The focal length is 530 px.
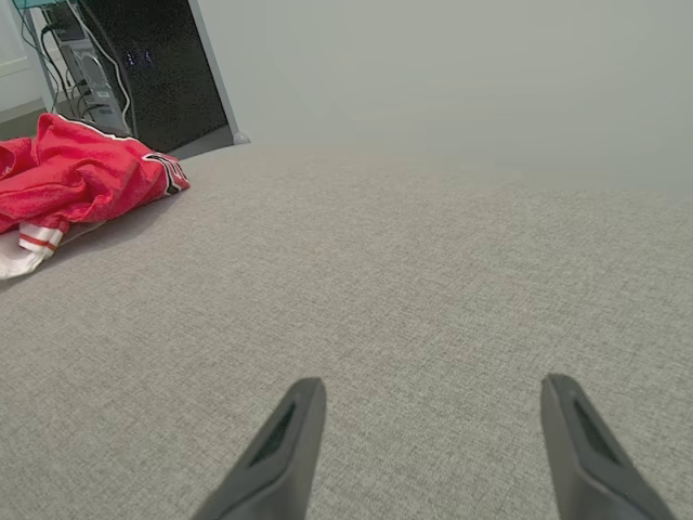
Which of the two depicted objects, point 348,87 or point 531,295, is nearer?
point 531,295

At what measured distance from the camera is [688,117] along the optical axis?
536 mm

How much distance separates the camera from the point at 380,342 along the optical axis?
230 millimetres

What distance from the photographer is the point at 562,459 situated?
0.08m

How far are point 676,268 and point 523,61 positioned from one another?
0.46 meters

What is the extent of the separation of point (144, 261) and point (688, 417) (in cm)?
31.1

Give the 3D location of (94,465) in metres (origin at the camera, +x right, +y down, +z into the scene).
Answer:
(-0.097, 0.079, 0.211)

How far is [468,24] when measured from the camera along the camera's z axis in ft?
2.18

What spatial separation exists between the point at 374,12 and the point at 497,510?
2.362 feet

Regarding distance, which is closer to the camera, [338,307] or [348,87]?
[338,307]

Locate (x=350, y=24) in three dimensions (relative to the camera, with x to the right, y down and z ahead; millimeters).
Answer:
(9, -314, 785)

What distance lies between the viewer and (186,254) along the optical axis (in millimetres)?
350

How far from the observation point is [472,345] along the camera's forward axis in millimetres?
215

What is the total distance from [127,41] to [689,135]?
154.3cm

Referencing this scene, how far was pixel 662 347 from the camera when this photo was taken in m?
0.19

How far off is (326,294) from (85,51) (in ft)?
5.39

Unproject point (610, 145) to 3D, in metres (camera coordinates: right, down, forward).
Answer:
(0.302, -0.133, 0.606)

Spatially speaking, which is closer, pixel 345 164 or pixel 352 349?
pixel 352 349

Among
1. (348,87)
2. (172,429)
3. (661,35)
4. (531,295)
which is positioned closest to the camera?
(172,429)

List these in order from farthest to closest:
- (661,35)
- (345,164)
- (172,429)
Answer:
1. (661,35)
2. (345,164)
3. (172,429)

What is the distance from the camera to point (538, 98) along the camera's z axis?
642mm

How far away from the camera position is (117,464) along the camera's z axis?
20.8 cm

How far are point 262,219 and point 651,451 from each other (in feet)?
0.93
